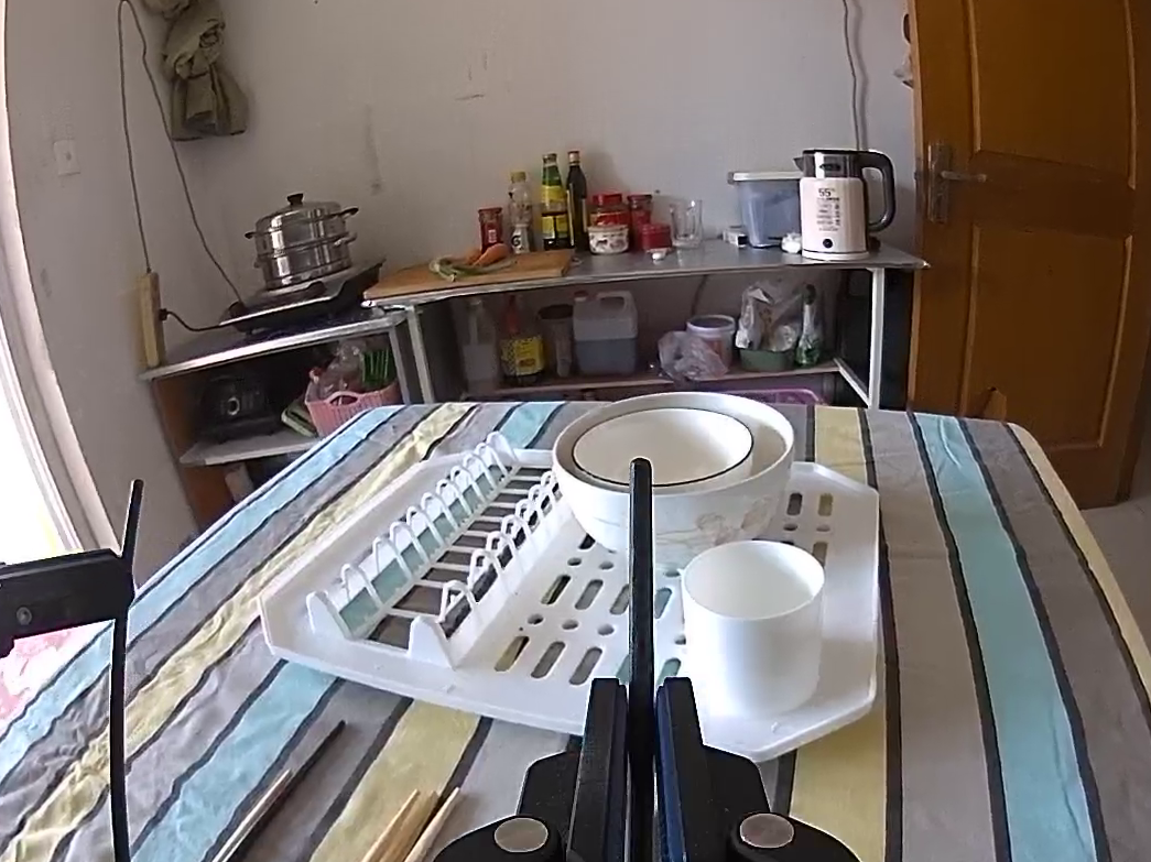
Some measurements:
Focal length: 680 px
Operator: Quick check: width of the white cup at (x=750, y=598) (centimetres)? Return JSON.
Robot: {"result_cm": 6.2}
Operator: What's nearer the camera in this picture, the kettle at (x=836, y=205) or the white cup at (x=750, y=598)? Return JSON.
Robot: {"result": "white cup"}
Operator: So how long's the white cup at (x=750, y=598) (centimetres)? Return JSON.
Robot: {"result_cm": 8.9}
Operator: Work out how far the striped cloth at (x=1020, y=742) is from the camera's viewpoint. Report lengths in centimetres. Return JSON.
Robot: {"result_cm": 29.1}
